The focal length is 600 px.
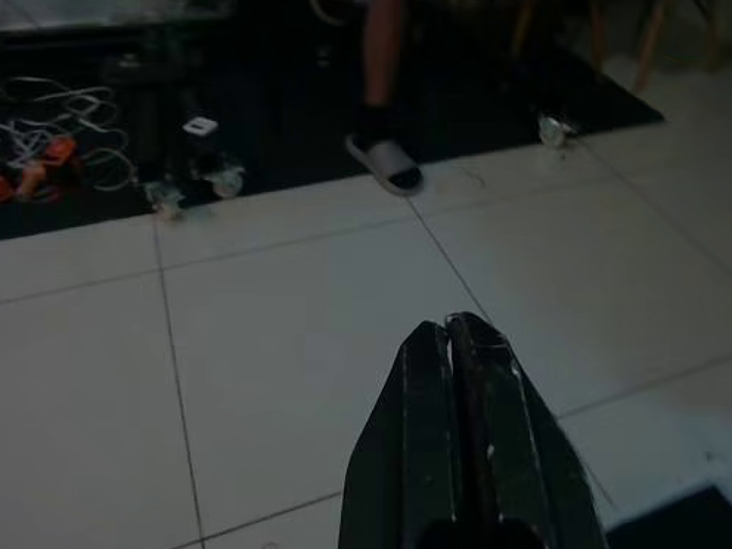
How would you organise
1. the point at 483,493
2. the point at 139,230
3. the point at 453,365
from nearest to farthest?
1. the point at 483,493
2. the point at 453,365
3. the point at 139,230

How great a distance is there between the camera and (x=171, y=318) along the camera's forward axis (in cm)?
116.3

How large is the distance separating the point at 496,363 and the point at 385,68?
135.2cm

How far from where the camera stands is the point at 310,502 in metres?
0.914

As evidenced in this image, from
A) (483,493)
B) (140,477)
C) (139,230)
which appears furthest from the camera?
(139,230)

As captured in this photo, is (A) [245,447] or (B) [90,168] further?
(B) [90,168]

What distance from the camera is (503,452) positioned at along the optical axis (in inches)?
2.84

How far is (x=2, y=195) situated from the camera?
4.344ft

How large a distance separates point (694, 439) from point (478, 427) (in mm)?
1042

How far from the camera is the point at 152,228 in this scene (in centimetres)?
131.4

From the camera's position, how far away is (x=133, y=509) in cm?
91.9

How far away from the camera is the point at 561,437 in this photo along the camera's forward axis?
7.6 centimetres

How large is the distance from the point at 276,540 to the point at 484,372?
88.8 cm

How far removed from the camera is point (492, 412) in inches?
3.06

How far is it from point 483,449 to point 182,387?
41.24 inches

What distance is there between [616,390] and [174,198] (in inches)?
36.80

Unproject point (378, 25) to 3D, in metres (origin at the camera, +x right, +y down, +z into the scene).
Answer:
(0.027, -0.541, 1.303)

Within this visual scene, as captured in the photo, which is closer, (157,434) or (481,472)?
(481,472)

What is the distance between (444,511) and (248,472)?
950mm

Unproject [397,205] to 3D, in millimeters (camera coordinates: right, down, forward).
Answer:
(73, -157, 1376)

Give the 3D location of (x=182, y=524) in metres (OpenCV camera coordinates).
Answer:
(-0.264, 0.360, 0.897)

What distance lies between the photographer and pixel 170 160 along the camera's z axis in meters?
1.287

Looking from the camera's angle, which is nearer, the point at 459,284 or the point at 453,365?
the point at 453,365
